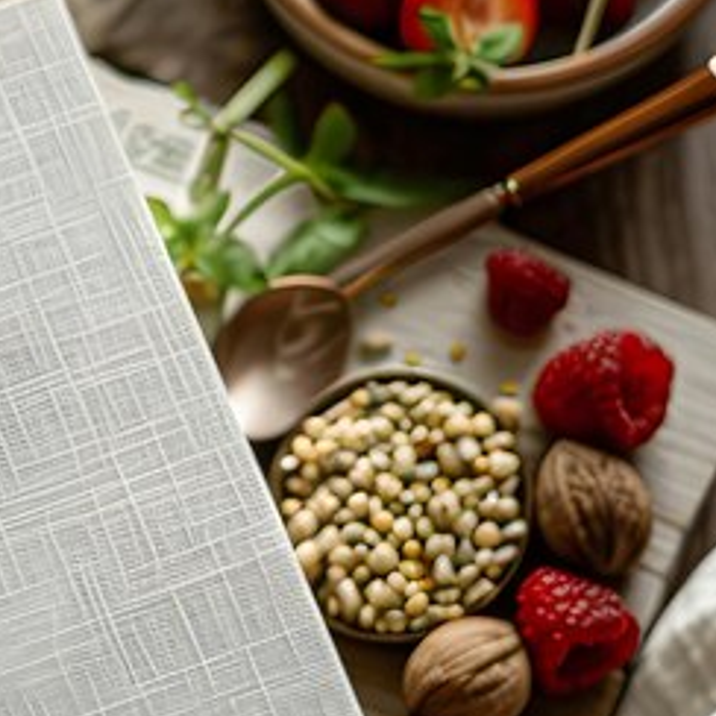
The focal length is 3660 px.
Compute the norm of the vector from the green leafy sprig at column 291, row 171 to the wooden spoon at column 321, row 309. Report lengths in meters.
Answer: About 0.031 meters
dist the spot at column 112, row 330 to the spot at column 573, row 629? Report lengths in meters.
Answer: About 0.114 meters
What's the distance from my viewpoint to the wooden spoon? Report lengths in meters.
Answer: About 0.770 meters
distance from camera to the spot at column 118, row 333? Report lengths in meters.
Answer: About 0.724 meters
